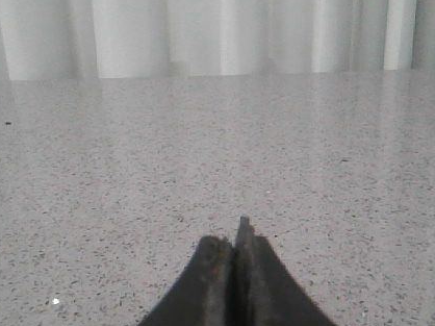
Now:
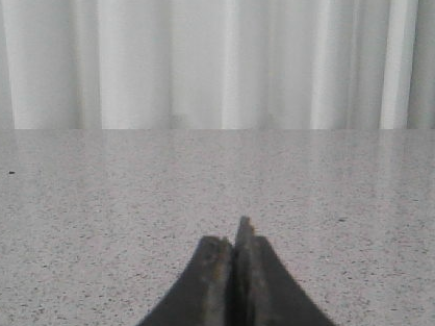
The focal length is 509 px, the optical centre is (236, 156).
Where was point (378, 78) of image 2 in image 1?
[382, 17]
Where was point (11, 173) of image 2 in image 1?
[8, 124]
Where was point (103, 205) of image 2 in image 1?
[102, 153]
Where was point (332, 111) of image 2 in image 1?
[334, 53]
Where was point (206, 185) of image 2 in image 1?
[206, 131]
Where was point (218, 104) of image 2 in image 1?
[216, 49]
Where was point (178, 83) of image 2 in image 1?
[174, 28]
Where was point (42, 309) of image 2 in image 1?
[42, 254]
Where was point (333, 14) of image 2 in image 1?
out of view
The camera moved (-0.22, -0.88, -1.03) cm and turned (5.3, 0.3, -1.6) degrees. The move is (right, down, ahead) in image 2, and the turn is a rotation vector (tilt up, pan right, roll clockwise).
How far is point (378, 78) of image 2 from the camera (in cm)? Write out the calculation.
Match in image 1: (382, 17)
Lens distortion: small
Without the rotation = (382, 17) rotated by (-5.3, -0.3, 1.6) degrees = (379, 71)
Parallax in y = 71 − 78 = -7 px, too small to triangulate
Depth by eye ≈ 75.2 cm
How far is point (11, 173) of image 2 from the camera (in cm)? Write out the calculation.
Match in image 1: (8, 124)
Lens distortion: small
Without the rotation = (8, 124) rotated by (-5.3, -0.3, 1.6) degrees = (6, 165)
Parallax in y = 165 − 173 = -8 px, too small to triangulate
Depth by eye ≈ 56.4 cm
